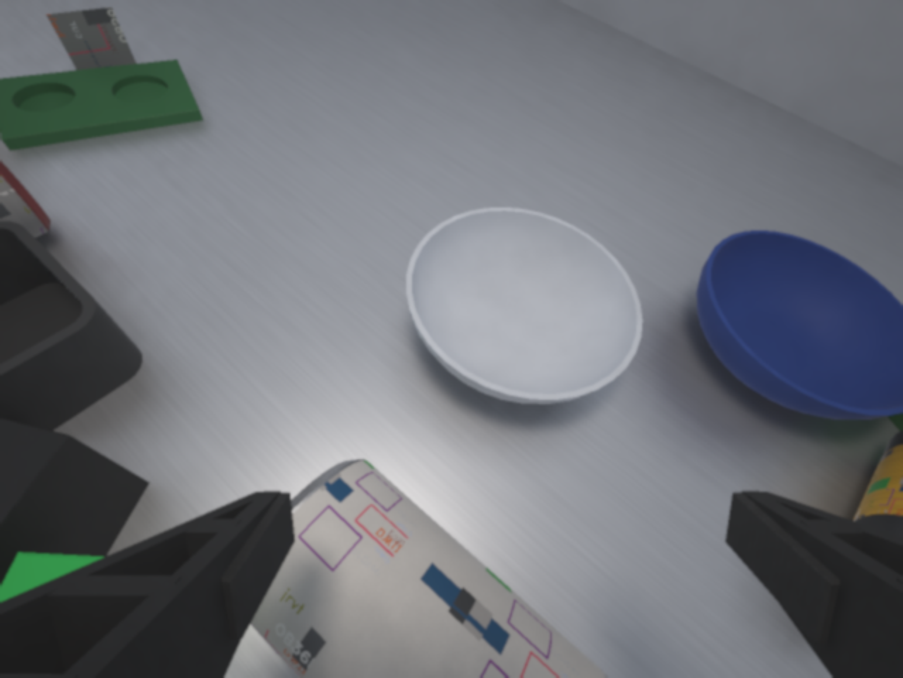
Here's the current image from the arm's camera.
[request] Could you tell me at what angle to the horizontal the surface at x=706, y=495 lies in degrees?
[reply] 0°.
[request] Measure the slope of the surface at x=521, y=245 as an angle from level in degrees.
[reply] 54°.
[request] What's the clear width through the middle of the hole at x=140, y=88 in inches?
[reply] 1.5 inches.
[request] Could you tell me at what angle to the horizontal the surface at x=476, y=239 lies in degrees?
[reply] 60°.
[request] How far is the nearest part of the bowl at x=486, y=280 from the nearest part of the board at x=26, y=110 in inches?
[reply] 9.1 inches.
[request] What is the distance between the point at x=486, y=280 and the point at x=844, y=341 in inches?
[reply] 9.5 inches.
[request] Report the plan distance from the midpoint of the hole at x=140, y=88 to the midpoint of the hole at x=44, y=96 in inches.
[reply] 2.5 inches.
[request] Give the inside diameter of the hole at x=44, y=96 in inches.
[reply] 1.5 inches.
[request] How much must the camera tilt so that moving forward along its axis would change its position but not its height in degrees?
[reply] 57°.
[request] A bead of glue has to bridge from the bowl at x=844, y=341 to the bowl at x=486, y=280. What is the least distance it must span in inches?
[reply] 1.7 inches.
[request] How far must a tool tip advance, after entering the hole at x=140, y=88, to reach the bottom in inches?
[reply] 0.2 inches.
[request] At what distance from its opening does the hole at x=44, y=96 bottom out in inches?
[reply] 0.3 inches.
